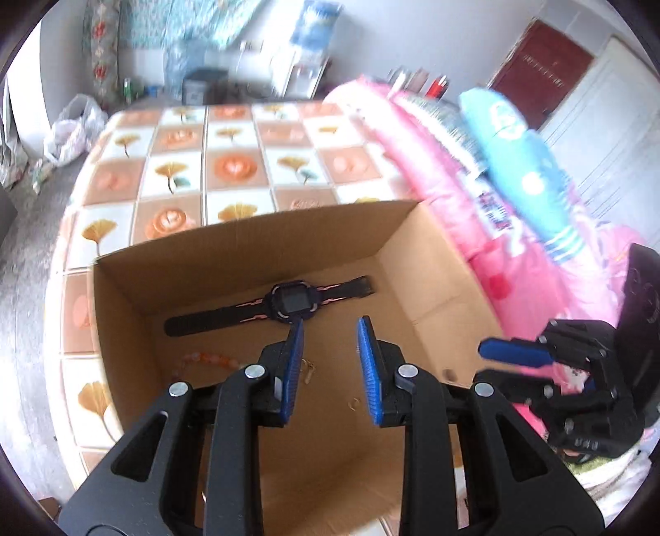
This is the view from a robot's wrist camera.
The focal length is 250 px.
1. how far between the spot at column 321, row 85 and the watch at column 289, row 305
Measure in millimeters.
1897 millimeters
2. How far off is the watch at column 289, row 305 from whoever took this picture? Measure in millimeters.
249 millimeters
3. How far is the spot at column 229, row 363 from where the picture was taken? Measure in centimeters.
21.1 centimeters
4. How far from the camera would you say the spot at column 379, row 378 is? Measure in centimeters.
7.6 centimeters
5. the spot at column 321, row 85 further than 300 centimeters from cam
No
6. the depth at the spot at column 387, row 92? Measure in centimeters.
56.4 centimeters
